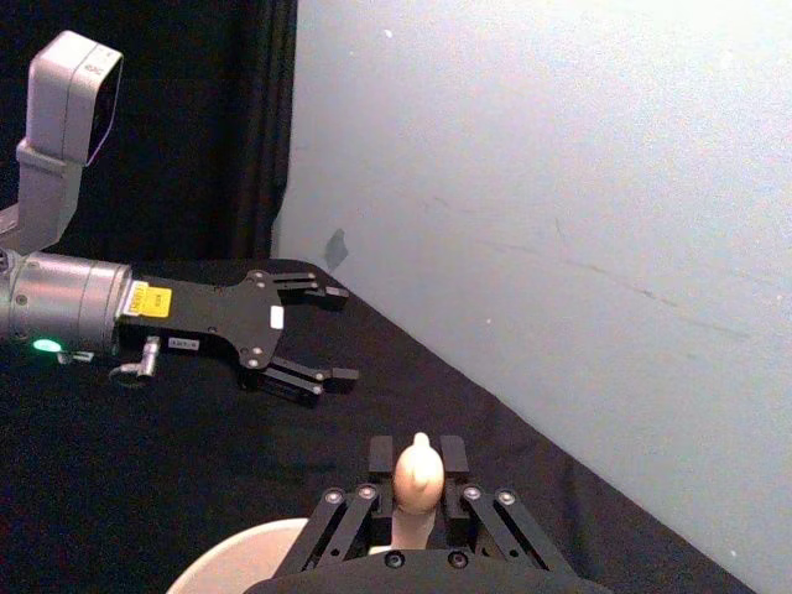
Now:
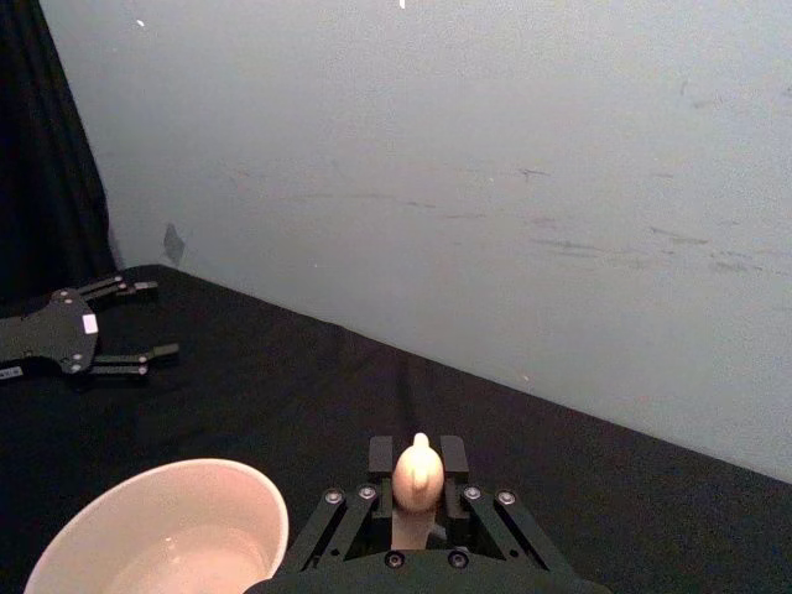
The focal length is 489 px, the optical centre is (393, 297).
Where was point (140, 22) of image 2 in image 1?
[388, 33]
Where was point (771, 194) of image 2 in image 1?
out of view
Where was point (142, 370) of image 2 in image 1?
[317, 390]
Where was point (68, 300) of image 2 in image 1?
[261, 283]
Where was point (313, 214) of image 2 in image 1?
[508, 267]
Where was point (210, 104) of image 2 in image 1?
[432, 125]
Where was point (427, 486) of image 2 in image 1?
moved
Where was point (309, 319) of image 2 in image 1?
[461, 376]
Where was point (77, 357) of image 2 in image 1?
[256, 351]
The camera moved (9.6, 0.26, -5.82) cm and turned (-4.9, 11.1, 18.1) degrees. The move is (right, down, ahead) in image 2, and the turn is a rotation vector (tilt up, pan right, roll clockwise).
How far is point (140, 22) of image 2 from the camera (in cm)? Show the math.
Same point in image 1: (388, 33)
Lens distortion: small
With the camera's turn undone = (388, 33) rotated by (4.9, -11.1, -18.1) degrees = (193, -3)
Shift in x = 193 − 140 = 53 px
Pixels from centre = 193 − 393 = -200 px
Depth = (focal length × move right − pixels from centre × move ahead) ÷ shift = (489 × 9.6 − (-200) × (-5.82)) ÷ 53 = (4694.4 − 1164) ÷ 53 = 3530.4 ÷ 53 = 66.6 cm
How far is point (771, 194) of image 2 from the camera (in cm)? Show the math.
Same point in image 1: out of view, so can't triangulate
Depth ≈ 32.5 cm
